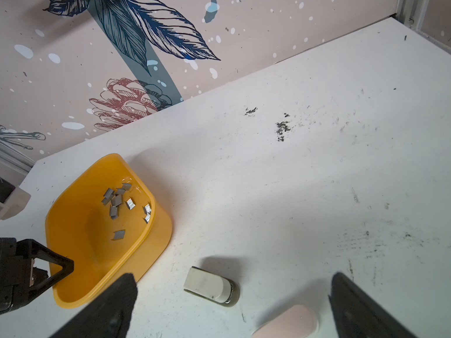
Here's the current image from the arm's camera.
After the pink stapler @ 285,325 and the white stapler @ 211,286 trade places, the white stapler @ 211,286 ends up on which side of where it started in the image, right or left? Answer: right
If the white stapler @ 211,286 drifted to the left in the image and the pink stapler @ 285,325 didn't move, would the two get closer horizontally? Answer: no
